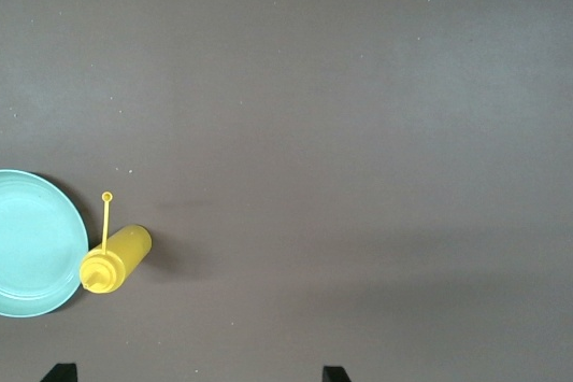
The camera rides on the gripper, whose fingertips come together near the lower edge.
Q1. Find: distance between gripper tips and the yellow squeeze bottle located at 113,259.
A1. ~27.5 centimeters.

